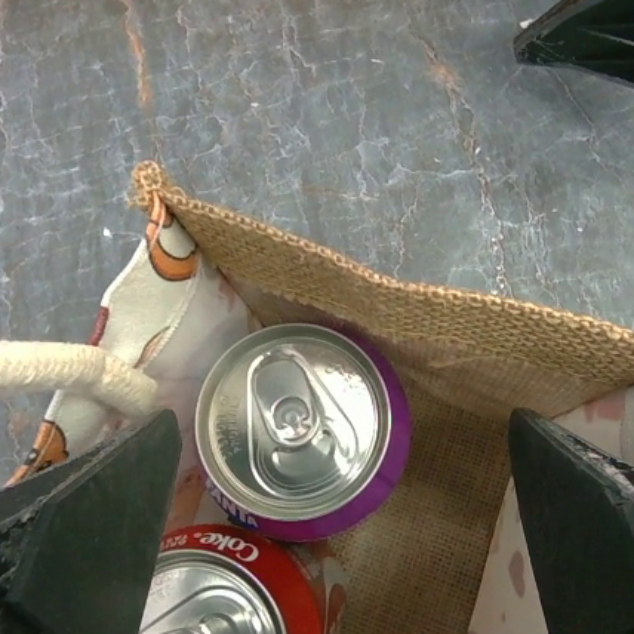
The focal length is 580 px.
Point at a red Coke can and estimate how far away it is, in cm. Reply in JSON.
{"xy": [243, 606], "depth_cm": 14.7}
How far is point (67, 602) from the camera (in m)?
0.090
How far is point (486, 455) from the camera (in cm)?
25.5
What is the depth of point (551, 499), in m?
0.116
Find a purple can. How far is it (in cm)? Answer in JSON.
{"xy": [302, 414], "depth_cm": 15.5}
